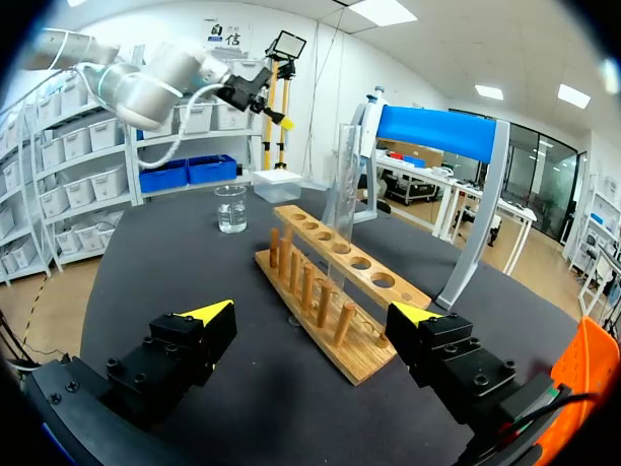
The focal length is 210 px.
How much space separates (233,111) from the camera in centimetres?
143.7

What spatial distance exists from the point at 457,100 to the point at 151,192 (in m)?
6.73

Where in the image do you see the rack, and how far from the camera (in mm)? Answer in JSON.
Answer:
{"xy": [324, 305], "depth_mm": 199}

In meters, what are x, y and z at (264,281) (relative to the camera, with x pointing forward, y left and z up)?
(0.296, 0.066, -0.069)

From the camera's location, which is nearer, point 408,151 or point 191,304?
point 191,304

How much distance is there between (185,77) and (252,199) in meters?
0.40

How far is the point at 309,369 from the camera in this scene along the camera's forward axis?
179 mm

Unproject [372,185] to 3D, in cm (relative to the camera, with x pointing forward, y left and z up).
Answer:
(48.1, -14.7, 11.2)

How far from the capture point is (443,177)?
1.54m

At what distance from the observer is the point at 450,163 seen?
15.434 ft

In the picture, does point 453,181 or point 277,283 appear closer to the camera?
point 277,283

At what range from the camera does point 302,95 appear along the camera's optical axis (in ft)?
7.35

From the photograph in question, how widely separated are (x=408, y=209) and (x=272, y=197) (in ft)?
9.45

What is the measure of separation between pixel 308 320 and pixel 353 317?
0.166 ft

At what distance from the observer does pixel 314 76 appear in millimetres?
2186

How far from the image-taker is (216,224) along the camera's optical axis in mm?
441

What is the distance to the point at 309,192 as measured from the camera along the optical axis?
2.239 feet

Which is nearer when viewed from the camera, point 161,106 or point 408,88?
point 161,106
